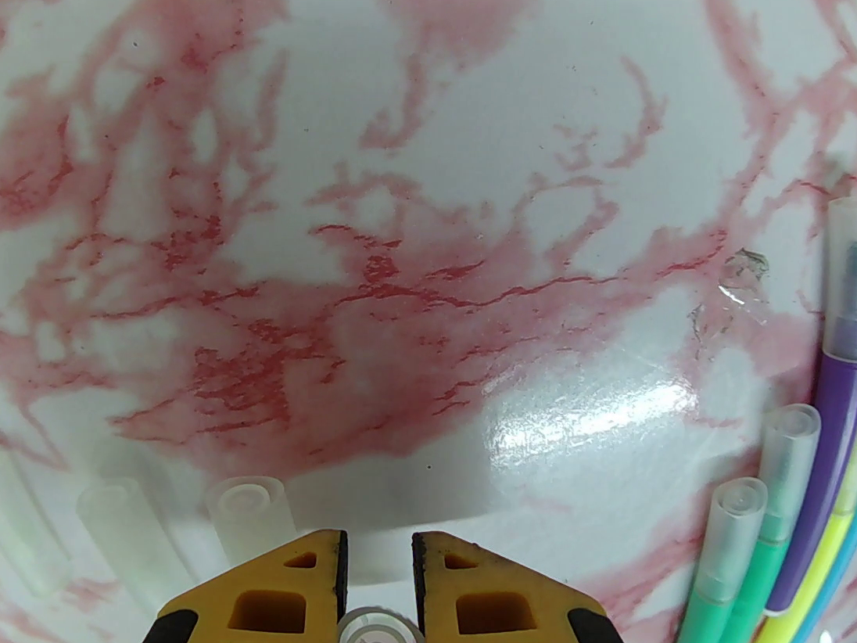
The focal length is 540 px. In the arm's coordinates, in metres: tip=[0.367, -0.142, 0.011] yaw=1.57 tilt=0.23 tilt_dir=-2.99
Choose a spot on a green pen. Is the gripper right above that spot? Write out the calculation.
Green pen: pixel (733, 523)
Where the gripper would land: (352, 514)
Error right in the image ≈ 0.091 m
Error up in the image ≈ -0.010 m
Image right, in the arm's axes = (cos(yaw), sin(yaw)) = (cos(1.57), sin(1.57)) = (0.001, 1.000)
Image up, in the arm's axes = (-sin(yaw), cos(yaw)) = (-1.000, 0.001)
Move = error right · image right + error up · image up = 0.091 · (0.001, 1.000) + (-0.010) · (-1.000, 0.001) = (0.010, 0.091) m
Goal = tip + move = (0.367, -0.142) + (0.010, 0.091) = (0.377, -0.051) m
Length of the move = √(0.010² + 0.091²) = 0.092 m
Lined up (within 0.02 m)? 0.092 ≥ 0.02, so no
